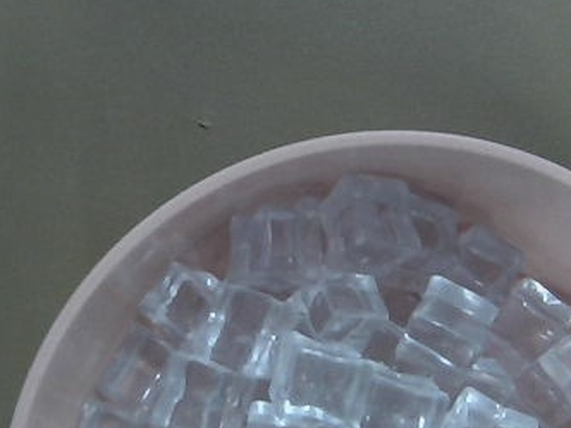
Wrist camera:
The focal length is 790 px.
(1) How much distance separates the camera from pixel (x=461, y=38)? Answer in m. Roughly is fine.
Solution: 0.30 m.
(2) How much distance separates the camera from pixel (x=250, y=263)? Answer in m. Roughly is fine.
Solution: 0.24 m.
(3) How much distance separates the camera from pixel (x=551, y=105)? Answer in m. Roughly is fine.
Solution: 0.30 m.
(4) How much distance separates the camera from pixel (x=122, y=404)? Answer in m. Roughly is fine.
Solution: 0.24 m.
